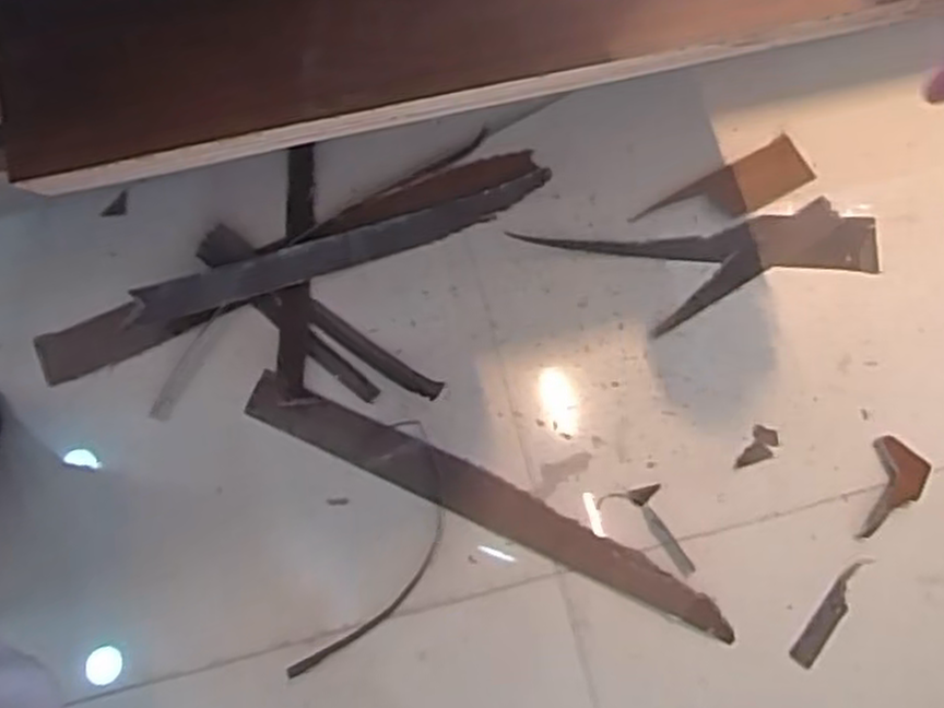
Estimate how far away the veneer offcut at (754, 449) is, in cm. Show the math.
Edge pixels: (761, 424), (738, 468)
Real span ≈ 4.0 cm
Span in the image = sqrt((761 - 738)^2 + (468 - 424)^2) = 50 px
Focal length ≈ 860 px
Depth = focal length * real span / span in the image = 860 * 4.0 / 50 = 68.8 cm
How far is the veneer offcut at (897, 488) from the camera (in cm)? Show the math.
Edge pixels: (887, 434), (869, 537)
Real span ≈ 8.3 cm
Span in the image = sqrt((887 - 869)^2 + (537 - 434)^2) = 105 px
Depth = focal length * real span / span in the image = 860 * 8.3 / 105 = 68.0 cm
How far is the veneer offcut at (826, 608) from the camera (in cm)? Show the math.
Edge pixels: (865, 559), (797, 663)
Real span ≈ 9.5 cm
Span in the image = sqrt((865 - 797)^2 + (663 - 559)^2) = 124 px
Depth = focal length * real span / span in the image = 860 * 9.5 / 124 = 65.9 cm
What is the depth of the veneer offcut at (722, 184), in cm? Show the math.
Edge pixels: (629, 221), (787, 136)
Real span ≈ 15.6 cm
Span in the image = sqrt((787 - 629)^2 + (221 - 136)^2) = 179 px
Depth = focal length * real span / span in the image = 860 * 15.6 / 179 = 74.9 cm
